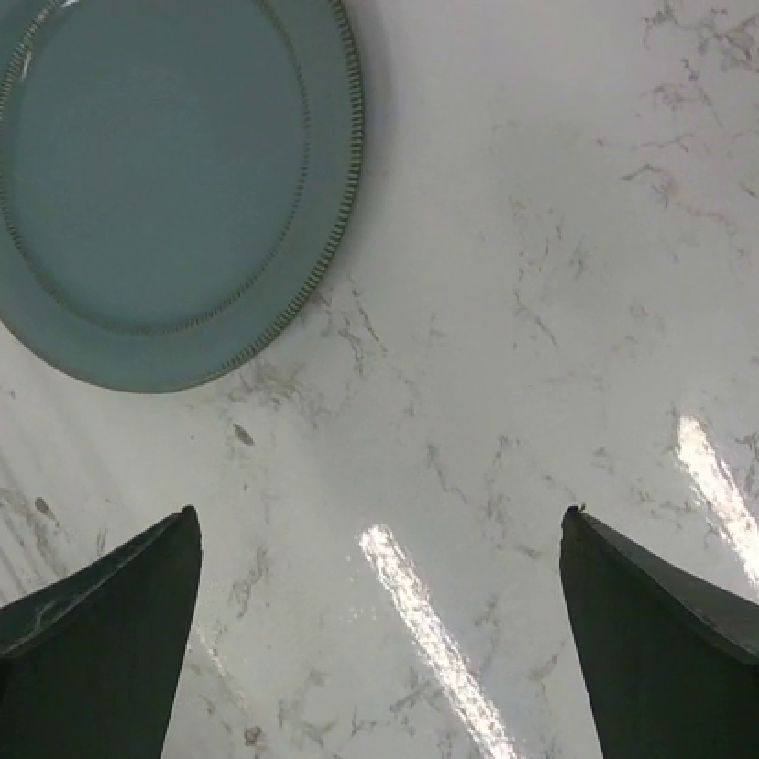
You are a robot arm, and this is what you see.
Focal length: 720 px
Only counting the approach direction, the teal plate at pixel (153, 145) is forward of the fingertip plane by 24 centimetres.
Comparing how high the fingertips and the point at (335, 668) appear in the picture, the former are higher.
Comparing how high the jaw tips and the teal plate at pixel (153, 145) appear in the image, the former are lower.
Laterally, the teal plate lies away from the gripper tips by 11 centimetres to the left.
